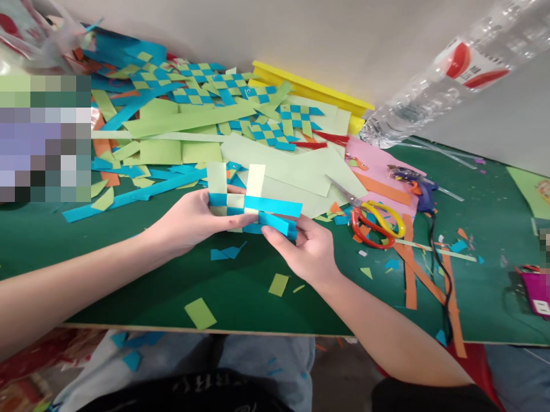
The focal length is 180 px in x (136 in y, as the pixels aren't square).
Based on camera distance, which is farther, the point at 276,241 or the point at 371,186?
the point at 371,186

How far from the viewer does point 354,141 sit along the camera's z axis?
0.398 metres

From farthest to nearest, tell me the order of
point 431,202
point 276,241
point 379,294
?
point 431,202
point 379,294
point 276,241

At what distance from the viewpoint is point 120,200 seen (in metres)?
0.239

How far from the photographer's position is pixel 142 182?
0.832 ft

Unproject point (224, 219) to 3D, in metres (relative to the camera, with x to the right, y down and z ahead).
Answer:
(-0.050, 0.018, 0.176)

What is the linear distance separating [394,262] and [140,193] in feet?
1.365

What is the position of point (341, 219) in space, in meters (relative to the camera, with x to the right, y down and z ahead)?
(0.114, 0.032, 0.304)

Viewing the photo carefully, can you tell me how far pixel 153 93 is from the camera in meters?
0.298

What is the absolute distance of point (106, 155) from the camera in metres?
0.257

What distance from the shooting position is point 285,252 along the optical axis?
18.7 centimetres

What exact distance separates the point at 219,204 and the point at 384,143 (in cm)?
41.8

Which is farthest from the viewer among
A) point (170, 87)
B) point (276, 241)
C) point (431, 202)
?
point (431, 202)

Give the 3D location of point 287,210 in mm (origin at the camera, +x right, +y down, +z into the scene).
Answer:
(13, 7, 187)

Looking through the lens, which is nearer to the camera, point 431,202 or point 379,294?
point 379,294

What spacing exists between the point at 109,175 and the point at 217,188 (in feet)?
0.568

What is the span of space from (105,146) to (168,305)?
0.296m

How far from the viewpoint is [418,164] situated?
1.420 feet

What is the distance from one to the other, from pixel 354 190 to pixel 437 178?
260 mm

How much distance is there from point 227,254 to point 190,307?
0.084 metres

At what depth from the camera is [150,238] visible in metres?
0.163

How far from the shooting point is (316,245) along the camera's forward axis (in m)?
0.192
